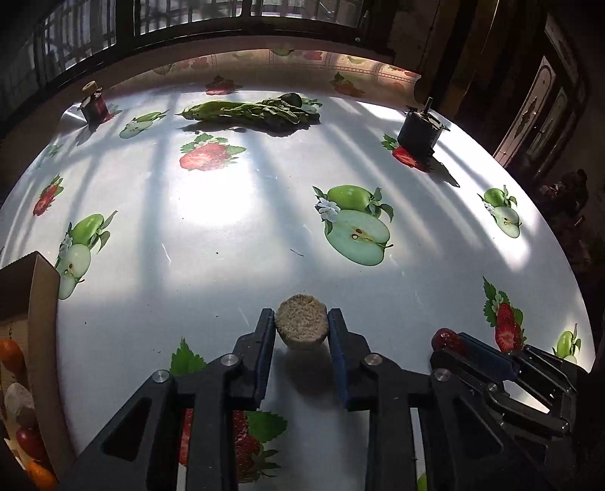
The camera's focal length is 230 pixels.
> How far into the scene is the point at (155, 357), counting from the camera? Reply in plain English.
The camera sees the point at (155, 357) at a depth of 11.0 cm.
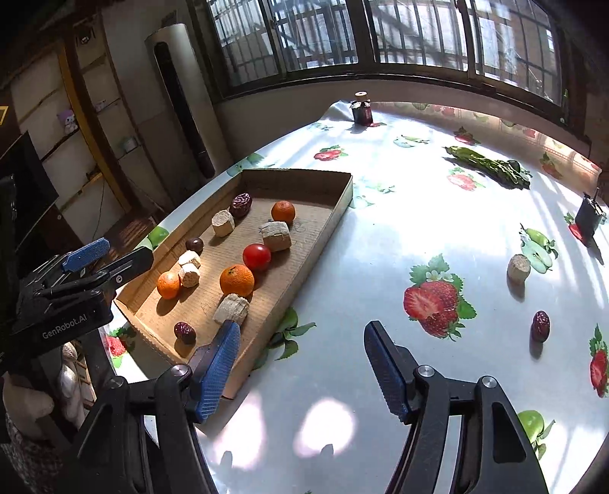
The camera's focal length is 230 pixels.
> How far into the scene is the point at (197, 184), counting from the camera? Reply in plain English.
The camera sees the point at (197, 184) at a depth of 187.0 cm.
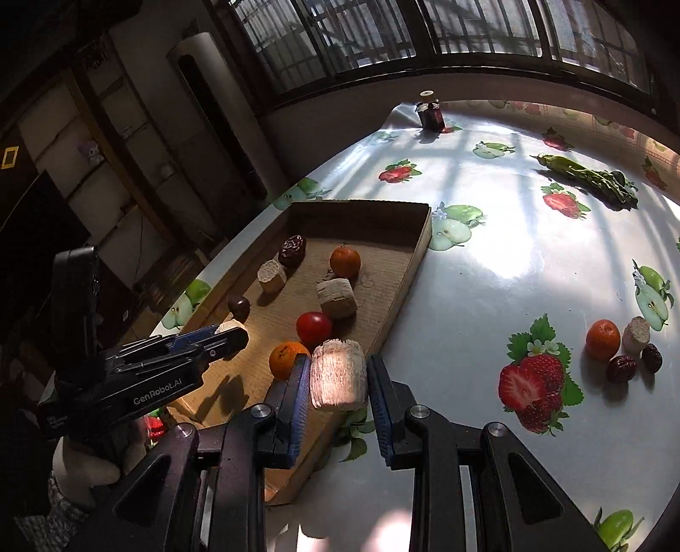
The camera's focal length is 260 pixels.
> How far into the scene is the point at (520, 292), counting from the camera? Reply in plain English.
The camera sees the point at (520, 292) at a depth of 18.1 cm.
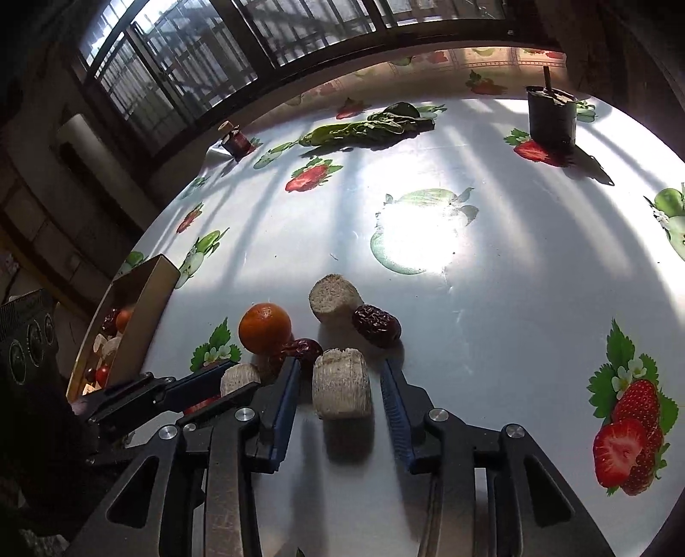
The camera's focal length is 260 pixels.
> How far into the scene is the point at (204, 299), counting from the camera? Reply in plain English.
The camera sees the point at (204, 299) at a depth of 22.2 cm.
